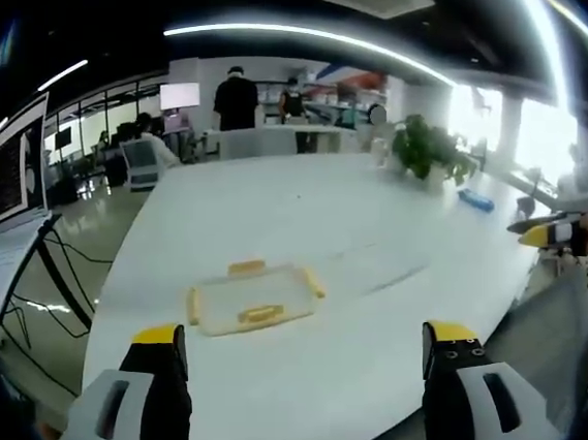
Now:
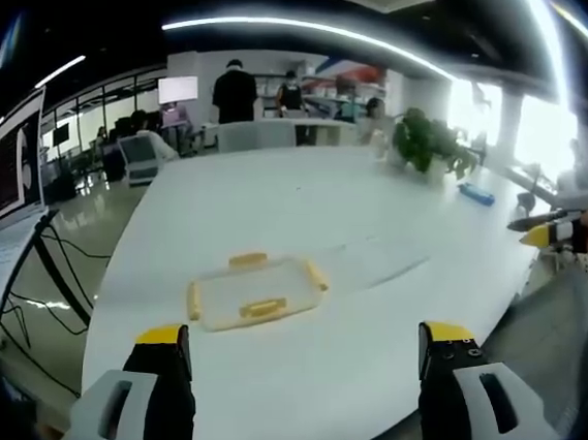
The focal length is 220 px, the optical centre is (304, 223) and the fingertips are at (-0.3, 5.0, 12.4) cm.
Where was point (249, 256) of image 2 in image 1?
[248, 263]
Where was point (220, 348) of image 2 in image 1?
[219, 352]
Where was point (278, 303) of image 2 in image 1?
[275, 309]
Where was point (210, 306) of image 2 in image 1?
[209, 312]
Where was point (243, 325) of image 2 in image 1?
[241, 331]
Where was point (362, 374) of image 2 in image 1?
[359, 379]
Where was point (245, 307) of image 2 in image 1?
[243, 313]
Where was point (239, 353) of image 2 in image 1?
[236, 358]
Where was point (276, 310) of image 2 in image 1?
[273, 316]
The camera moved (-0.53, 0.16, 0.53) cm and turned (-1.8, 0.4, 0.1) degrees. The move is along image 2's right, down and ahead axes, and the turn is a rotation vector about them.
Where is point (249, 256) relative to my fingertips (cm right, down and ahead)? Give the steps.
In image 1: (248, 263)
Lens distortion: small
Corrected for the turn = (248, 263) rotated by (1.8, -0.4, -0.1) degrees = (247, 256)
Disparity in x = 247 - 249 = -2 px, too small to triangulate
Estimated depth: about 33.0 cm
Right of the camera: about -8.5 cm
Down from the camera: about 5.1 cm
From the fingertips = (right, down, depth) - fingertips = (-8.5, 5.1, 33.0) - (-0.3, 5.0, 12.4) = (-8.2, 0.1, 20.6) cm
Between the fingers? no
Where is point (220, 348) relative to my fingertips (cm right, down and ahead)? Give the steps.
In image 1: (219, 352)
Lens distortion: too large to triangulate
Estimated depth: about 22.2 cm
Right of the camera: about -10.2 cm
Down from the camera: about 15.2 cm
From the fingertips = (right, down, depth) - fingertips = (-10.2, 15.2, 22.2) - (-0.3, 5.0, 12.4) = (-9.9, 10.2, 9.8) cm
Between the fingers? no
